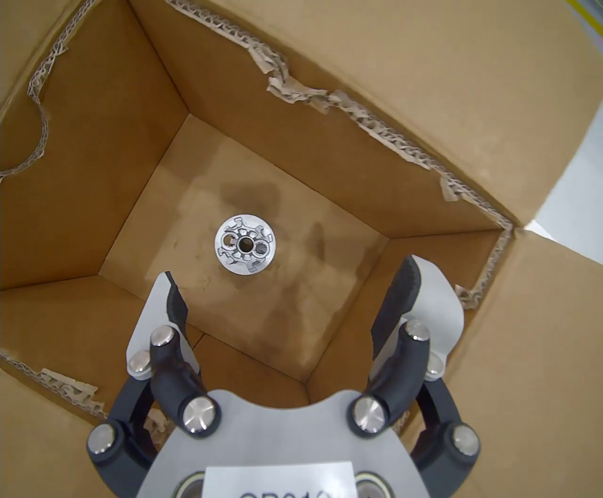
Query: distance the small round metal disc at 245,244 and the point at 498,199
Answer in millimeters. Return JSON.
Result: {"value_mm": 234}
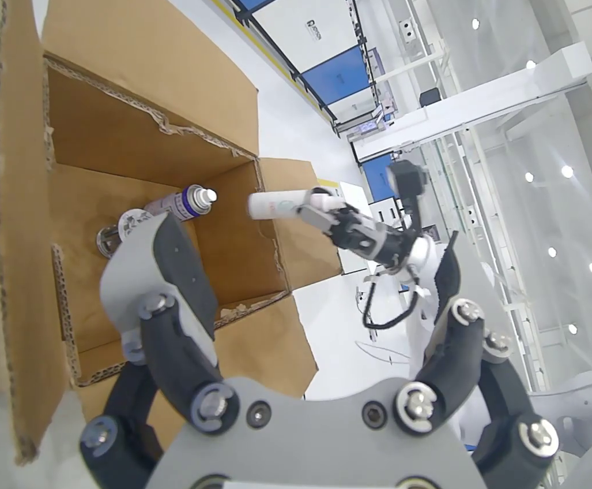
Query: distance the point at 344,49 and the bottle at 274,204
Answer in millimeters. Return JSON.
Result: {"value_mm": 3876}
